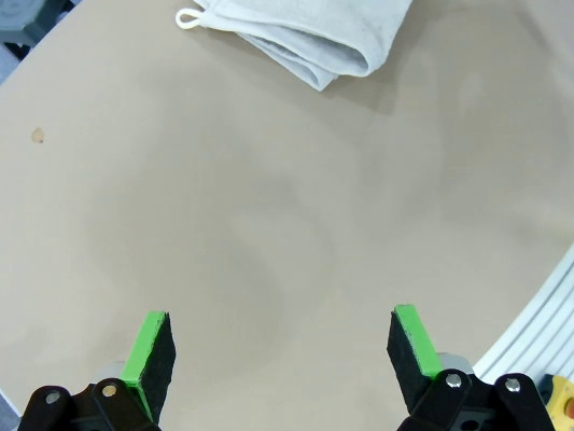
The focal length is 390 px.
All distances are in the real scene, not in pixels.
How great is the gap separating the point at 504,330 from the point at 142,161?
40.8 centimetres

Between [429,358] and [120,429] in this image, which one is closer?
[120,429]

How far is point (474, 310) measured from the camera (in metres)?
0.356

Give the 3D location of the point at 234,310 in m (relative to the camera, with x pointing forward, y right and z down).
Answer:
(0.354, -0.049, 0.089)

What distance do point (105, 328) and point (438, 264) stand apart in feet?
1.100

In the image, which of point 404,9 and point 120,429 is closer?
point 120,429

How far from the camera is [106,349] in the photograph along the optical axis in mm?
350

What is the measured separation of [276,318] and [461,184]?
0.223m

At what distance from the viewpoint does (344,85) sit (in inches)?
14.39

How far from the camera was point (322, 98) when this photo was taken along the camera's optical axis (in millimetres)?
364

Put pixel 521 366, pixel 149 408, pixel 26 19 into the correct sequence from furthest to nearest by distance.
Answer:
pixel 26 19 > pixel 521 366 > pixel 149 408

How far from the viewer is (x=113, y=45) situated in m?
0.365

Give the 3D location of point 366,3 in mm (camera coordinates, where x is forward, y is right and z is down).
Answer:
(370, 86, -226)

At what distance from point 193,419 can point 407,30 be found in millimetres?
458

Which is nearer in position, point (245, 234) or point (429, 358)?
point (429, 358)

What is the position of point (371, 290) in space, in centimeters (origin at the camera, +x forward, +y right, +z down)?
(35.6, 7.9, 7.0)

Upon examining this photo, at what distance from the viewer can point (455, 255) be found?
1.177ft

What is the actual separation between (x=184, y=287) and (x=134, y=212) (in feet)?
0.284

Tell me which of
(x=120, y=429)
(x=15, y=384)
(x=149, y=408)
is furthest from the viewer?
(x=15, y=384)

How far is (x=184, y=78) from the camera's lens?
36.4 cm

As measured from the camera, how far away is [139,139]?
36.0 cm

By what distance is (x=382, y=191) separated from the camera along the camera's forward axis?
0.361 meters

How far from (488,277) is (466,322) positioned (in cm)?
5.1
